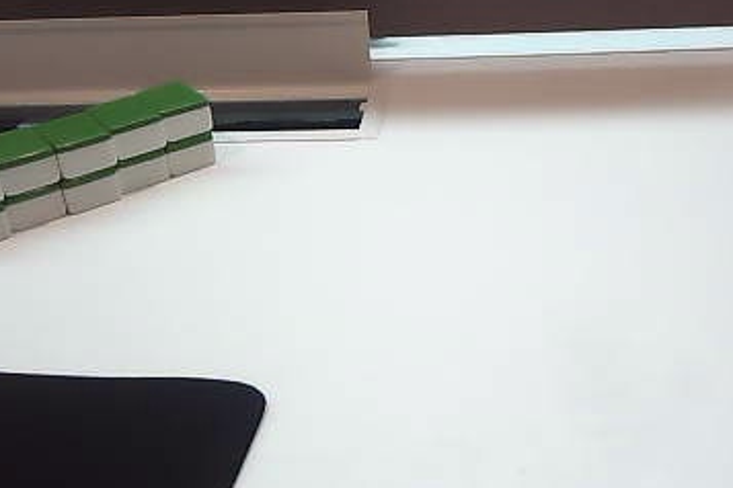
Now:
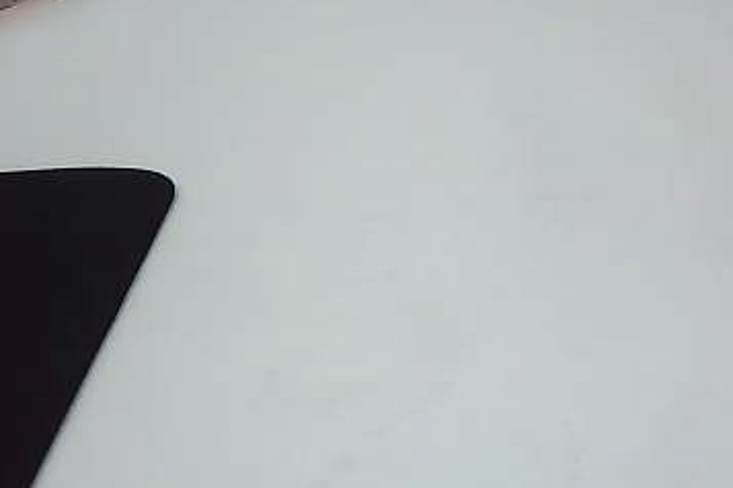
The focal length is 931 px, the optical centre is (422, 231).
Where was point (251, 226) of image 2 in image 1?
[335, 446]
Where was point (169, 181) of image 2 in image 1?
[261, 394]
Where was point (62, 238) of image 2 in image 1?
[166, 450]
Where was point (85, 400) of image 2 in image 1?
out of view
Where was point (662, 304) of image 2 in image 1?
out of view
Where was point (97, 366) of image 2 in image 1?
out of view
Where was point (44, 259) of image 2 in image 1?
[150, 470]
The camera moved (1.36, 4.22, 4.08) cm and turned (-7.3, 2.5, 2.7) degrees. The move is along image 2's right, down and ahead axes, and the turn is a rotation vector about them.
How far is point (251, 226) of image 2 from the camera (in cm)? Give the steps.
Same point in image 1: (335, 446)
Lens distortion: small
Corrected for the turn = (335, 446) rotated by (7.3, -2.5, -2.7) degrees = (303, 329)
Disparity in y = 329 - 226 = 103 px
Pixels from centre = 329 - 231 = 98 px
Depth = (focal length * move down - pixels from centre * move ahead) / disparity = (931 * 4.22 - 98 * 4.08) / 103 = (3928.82 - 399.84) / 103 = 3528.98 / 103 = 34.3 cm
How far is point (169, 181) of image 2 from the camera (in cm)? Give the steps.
Same point in image 1: (261, 394)
Lens distortion: small
Corrected for the turn = (261, 394) rotated by (7.3, -2.5, -2.7) degrees = (227, 283)
Disparity in y = 283 - 181 = 102 px
Pixels from centre = 283 - 231 = 52 px
Depth = (focal length * move down - pixels from centre * move ahead) / disparity = (931 * 4.22 - 52 * 4.08) / 102 = (3928.82 - 212.16) / 102 = 3716.66 / 102 = 36.4 cm
